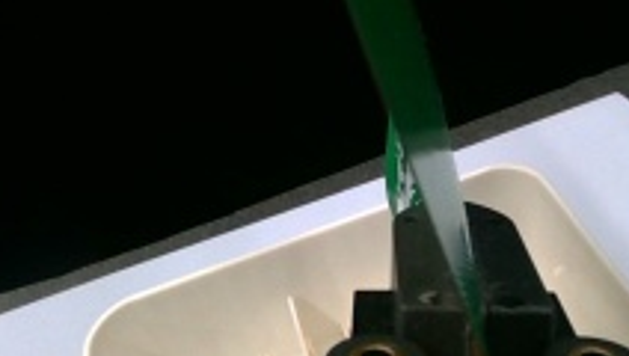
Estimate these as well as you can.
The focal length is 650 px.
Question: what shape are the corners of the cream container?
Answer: rounded

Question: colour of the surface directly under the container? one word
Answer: white

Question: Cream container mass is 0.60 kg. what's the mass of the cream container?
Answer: 0.60 kg

Question: What's the distance to the tray located at column 244, row 339 from the camera position?
Answer: 35.7cm

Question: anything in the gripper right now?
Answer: Yes, it's holding a thin green and whitish item between its jaws.

